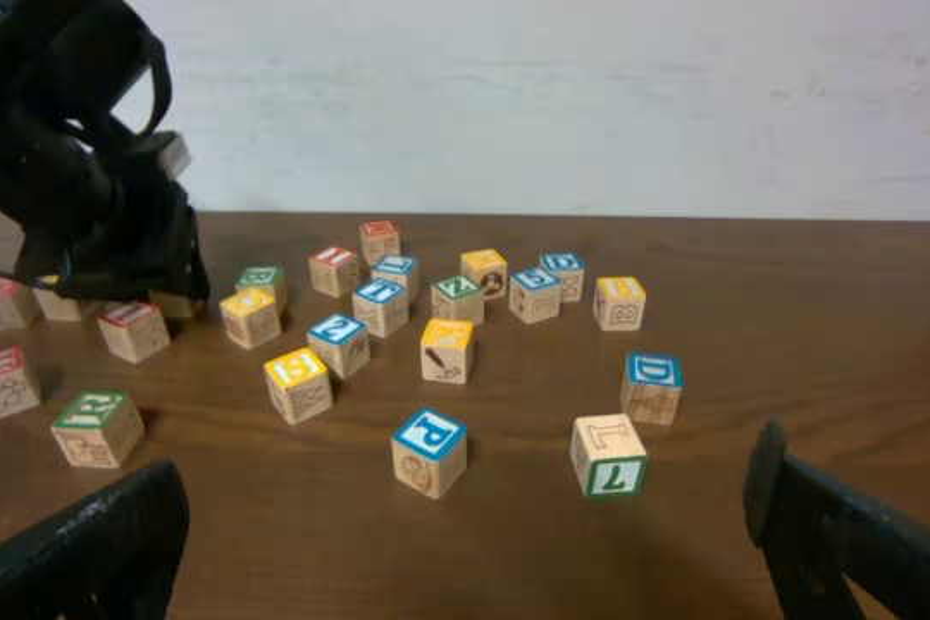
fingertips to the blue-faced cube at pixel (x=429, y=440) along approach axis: 161mm
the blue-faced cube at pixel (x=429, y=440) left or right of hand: left
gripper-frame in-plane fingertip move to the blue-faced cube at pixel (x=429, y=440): left by 17mm; down by 110mm
